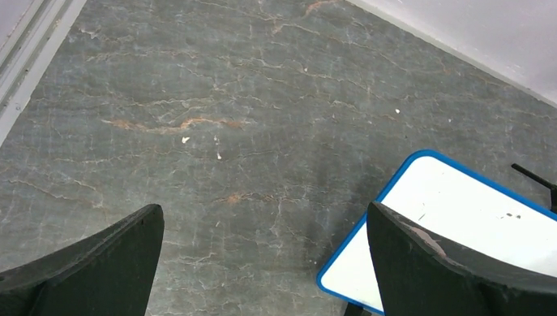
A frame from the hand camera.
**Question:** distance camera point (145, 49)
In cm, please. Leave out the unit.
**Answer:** 45.6

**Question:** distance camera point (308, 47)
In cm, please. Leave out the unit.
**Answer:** 53.1

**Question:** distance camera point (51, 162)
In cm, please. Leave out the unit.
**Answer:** 39.1

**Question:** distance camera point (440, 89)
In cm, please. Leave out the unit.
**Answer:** 58.6

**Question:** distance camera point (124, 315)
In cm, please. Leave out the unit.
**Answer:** 10.4

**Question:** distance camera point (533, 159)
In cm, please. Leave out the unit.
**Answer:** 61.0

